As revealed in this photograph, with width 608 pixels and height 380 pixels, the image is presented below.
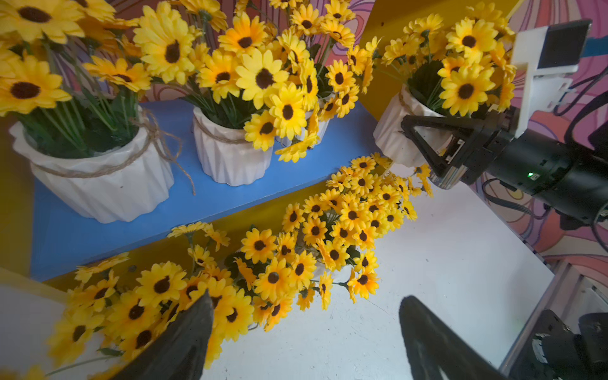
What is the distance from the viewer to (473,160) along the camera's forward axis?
0.233m

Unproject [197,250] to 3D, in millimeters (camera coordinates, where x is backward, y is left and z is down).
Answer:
(-243, 123, 69)

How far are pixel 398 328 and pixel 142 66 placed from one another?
46.2 cm

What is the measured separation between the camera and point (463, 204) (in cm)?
58.0

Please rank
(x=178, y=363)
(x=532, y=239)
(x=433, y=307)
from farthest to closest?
(x=532, y=239)
(x=433, y=307)
(x=178, y=363)

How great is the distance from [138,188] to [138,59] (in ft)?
0.330

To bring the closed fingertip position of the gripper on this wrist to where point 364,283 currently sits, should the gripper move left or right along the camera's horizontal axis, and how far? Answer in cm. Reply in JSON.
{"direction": "right", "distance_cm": 6.9}

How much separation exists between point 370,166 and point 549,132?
53.9 centimetres

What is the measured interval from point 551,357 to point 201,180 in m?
0.640

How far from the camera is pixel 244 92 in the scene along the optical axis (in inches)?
6.32

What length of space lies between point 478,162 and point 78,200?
383 mm

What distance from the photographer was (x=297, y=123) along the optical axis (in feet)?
0.589

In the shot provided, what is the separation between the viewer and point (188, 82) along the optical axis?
0.628 feet

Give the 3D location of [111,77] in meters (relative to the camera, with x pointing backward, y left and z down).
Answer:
(-0.144, 0.132, -0.070)

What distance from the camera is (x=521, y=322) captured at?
1.391 ft

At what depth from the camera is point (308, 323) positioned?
329 mm

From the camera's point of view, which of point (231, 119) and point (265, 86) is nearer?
point (265, 86)

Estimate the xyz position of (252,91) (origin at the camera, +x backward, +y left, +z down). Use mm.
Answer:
(-164, 41, -69)

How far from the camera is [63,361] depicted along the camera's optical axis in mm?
148

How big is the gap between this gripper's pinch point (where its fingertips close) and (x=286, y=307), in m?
0.141

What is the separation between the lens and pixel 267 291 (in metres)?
0.203

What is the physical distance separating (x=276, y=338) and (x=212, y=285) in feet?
0.589

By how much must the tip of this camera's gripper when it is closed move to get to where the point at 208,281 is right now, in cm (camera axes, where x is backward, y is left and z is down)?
(-9.4, 8.6, 2.8)

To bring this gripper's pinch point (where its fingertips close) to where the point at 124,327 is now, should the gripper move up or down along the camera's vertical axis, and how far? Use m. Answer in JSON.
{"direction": "down", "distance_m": 0.058}

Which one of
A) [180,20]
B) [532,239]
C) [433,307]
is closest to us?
[180,20]

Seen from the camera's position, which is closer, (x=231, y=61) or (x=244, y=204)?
(x=231, y=61)

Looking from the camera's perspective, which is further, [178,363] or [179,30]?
[179,30]
